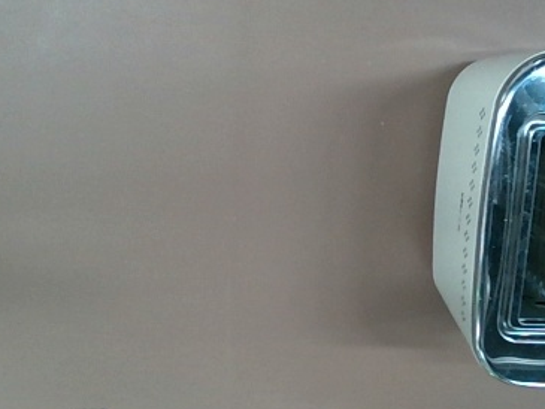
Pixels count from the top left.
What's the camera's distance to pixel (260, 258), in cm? 59.5 cm.
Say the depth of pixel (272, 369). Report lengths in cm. 62.1 cm.
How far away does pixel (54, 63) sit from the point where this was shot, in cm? 56.8 cm.
